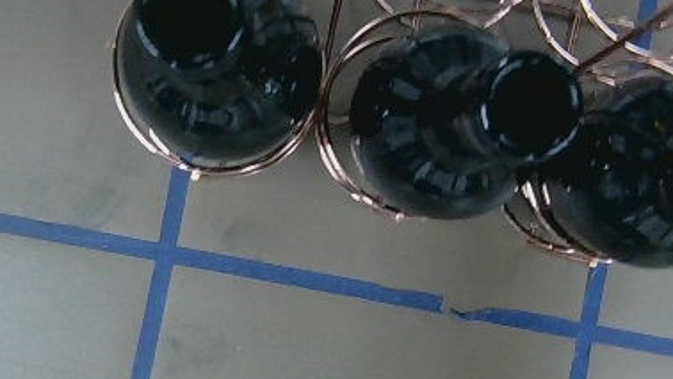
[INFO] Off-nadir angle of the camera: 3 deg
